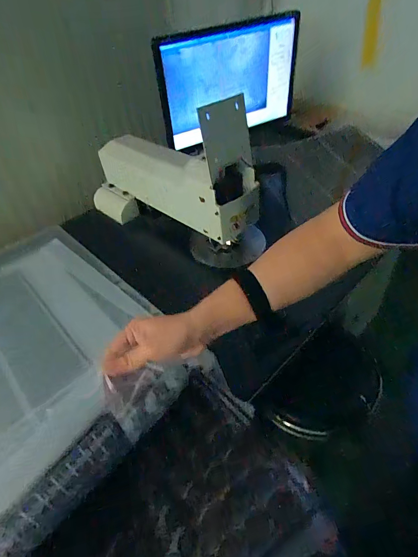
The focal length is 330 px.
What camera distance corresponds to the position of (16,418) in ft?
1.657

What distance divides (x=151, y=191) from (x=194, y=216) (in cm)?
15.0

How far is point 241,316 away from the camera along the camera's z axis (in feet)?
1.274

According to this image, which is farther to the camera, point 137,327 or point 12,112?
point 12,112

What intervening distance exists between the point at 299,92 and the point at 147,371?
3.641 ft

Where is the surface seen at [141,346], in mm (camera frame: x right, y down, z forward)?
(-75, 76, 373)

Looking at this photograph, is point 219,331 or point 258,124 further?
point 258,124

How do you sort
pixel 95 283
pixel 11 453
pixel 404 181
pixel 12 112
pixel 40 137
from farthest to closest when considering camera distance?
pixel 40 137
pixel 12 112
pixel 95 283
pixel 11 453
pixel 404 181

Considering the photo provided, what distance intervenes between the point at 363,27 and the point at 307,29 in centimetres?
26.2

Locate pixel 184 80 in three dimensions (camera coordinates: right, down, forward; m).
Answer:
(-0.065, -0.531, 0.882)

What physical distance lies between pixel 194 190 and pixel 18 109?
0.474 metres

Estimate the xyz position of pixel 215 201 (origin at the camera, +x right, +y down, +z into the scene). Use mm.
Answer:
(13, -151, 645)

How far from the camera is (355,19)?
1.051 m

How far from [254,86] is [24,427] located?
102.5 cm

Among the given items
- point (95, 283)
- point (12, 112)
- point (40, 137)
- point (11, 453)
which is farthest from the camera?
point (40, 137)

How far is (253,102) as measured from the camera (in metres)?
1.034

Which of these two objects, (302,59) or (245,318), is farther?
(302,59)

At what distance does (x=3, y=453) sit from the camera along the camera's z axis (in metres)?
0.467

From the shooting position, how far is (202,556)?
0.310 meters

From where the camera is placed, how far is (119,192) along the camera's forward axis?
940 mm

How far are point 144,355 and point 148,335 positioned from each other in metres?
0.023

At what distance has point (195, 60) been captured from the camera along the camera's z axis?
0.857 m

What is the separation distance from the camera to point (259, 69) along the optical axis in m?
0.967
